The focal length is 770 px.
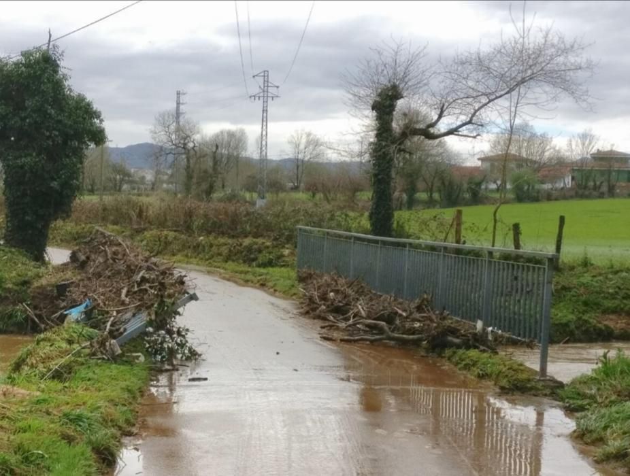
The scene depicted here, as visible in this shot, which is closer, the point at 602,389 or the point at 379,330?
the point at 602,389

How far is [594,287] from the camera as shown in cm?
1656

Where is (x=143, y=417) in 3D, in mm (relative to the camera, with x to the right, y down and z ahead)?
(-1731, 1807, 7762)

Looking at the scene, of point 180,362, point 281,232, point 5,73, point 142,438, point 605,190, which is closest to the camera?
point 142,438

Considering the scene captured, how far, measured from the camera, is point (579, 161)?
176 ft

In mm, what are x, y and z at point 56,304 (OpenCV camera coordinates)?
(-4557, 1180, 13555)

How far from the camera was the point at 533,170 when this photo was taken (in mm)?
32000

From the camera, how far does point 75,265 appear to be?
52.2 ft

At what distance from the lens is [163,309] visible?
10.9 metres

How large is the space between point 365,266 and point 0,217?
70.9ft

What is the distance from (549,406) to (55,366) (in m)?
5.63

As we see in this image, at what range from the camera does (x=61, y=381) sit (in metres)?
8.47

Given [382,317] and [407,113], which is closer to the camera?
[382,317]

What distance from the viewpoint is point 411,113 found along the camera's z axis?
24.2 meters

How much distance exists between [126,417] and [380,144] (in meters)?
17.1

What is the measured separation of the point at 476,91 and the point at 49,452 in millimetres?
17731

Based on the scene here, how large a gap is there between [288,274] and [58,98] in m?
8.04

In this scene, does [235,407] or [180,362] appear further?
[180,362]

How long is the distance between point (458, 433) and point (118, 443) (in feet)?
10.5

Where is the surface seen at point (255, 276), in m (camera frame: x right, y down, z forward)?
(-1.77, 1.15, 22.95)

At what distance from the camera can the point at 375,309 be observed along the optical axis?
13.6 m

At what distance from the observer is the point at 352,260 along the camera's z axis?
17.5 metres

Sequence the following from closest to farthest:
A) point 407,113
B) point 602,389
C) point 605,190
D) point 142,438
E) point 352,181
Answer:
point 142,438 < point 602,389 < point 407,113 < point 352,181 < point 605,190
